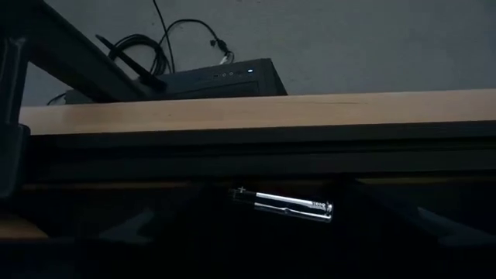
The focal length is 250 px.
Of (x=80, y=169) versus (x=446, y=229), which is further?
(x=80, y=169)

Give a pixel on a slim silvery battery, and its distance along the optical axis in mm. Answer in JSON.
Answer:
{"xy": [283, 205], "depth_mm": 106}

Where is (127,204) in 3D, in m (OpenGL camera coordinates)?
(-0.058, -0.030, -0.117)

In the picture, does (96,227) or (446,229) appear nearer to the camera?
(446,229)

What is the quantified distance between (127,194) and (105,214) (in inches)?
0.54

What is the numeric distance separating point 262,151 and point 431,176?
0.069 m

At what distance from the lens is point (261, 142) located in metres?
0.105

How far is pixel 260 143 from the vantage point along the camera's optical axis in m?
0.105

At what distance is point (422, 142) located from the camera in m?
0.103

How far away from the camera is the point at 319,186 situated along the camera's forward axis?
0.366ft

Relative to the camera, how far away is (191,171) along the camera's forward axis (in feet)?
0.340

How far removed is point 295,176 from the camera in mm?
104

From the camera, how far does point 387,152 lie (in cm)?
10.3

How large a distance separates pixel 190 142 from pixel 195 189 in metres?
0.022

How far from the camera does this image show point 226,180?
10.7 cm

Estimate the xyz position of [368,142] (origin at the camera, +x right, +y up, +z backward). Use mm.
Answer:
(50, 0, -104)
